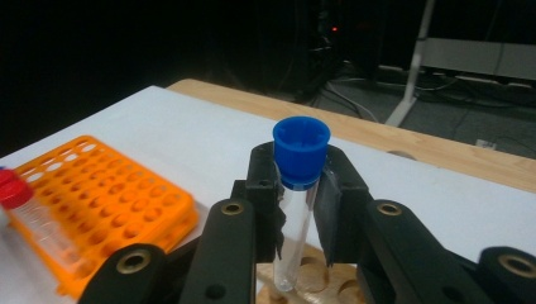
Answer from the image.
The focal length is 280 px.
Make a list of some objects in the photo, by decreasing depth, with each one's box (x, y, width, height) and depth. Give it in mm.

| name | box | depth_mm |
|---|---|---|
| orange tube rack | [8, 136, 190, 163] | 293 |
| red-capped test tube | [0, 177, 85, 95] | 200 |

